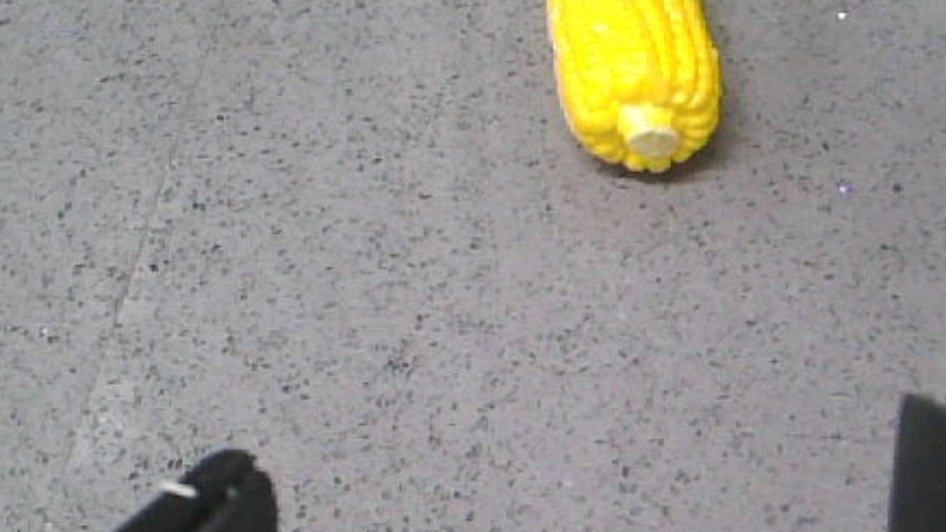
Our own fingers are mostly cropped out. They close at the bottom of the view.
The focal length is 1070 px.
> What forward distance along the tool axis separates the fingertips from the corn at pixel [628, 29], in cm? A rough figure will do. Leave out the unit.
22
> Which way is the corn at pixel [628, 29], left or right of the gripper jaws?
right
